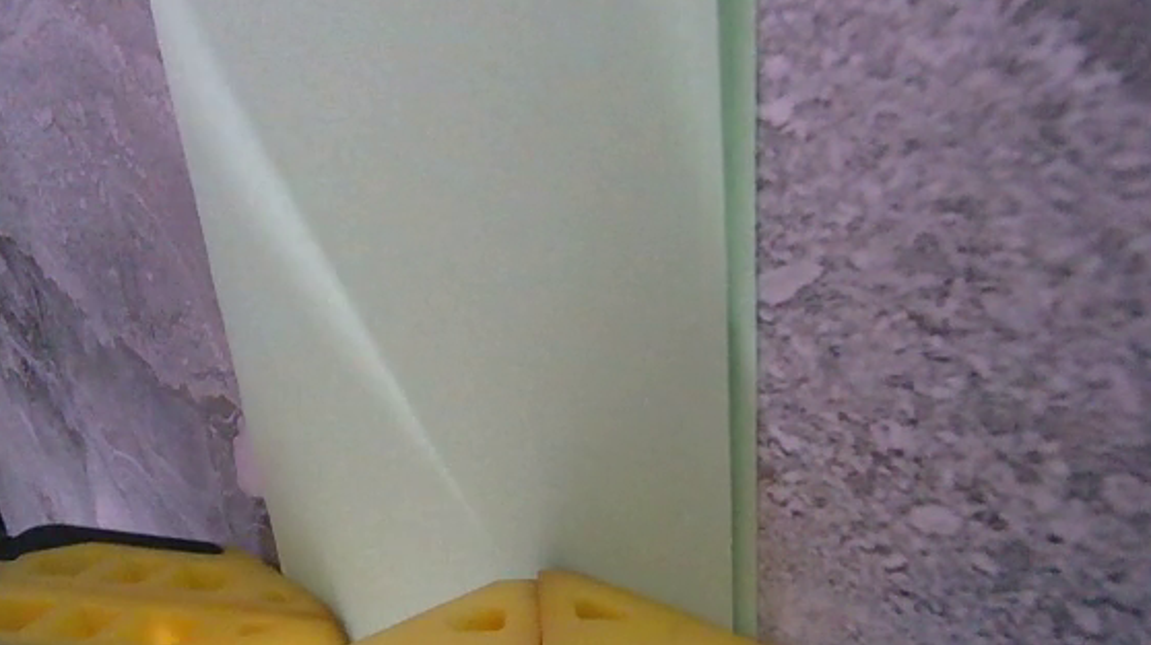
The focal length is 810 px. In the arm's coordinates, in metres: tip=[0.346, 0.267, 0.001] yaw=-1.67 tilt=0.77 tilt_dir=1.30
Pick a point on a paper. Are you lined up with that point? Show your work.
Paper: pixel (496, 163)
Going straight down, the gripper lands at: (554, 606)
Gap right in the picture ~ -0.006 m
Gap up in the picture ~ 0.052 m
Picture right, in the arm's axes = (cos(yaw), sin(yaw)) = (cos(-1.67), sin(-1.67)) = (-0.099, -0.995)
Picture up, in the arm's axes = (-sin(yaw), cos(yaw)) = (0.995, -0.099)
Move = gap right * picture right + gap up * picture up = -0.006 * (-0.099, -0.995) + 0.052 * (0.995, -0.099) = (0.052, 0.001) m
Goal = tip + move = (0.346, 0.267) + (0.052, 0.001) = (0.398, 0.268) m
Length of the move = sqrt(0.052**2 + 0.001**2) = 0.052 m
Lined up (within 0.02 m)? 0.052 >= 0.02, so no
